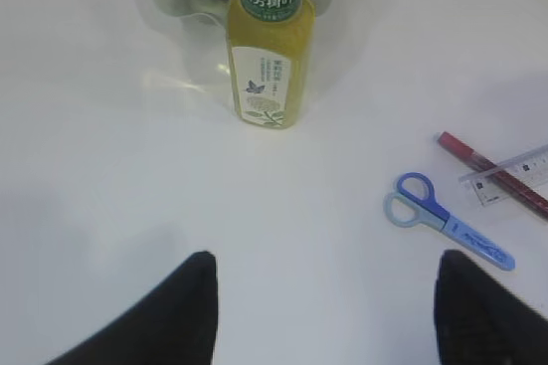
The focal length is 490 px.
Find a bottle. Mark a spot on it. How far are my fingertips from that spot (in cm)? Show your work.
Where the fingertips would meet: pixel (328, 284), depth: about 12.0 cm
Bottle: pixel (271, 13), depth: about 31.7 cm
Forward = object depth - fingertip depth = 31.7 - 12.0 = 19.7 cm
Right of the fingertips: about -3.3 cm
Down from the fingertips: about -12.4 cm
Distance = sqrt(forward^2 + right^2 + down^2) = sqrt(19.7^2 + (-3.3)^2 + (-12.4)^2) = 23.5 cm
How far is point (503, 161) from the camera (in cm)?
46.8
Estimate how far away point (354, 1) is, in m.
0.52
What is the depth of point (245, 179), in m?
0.44
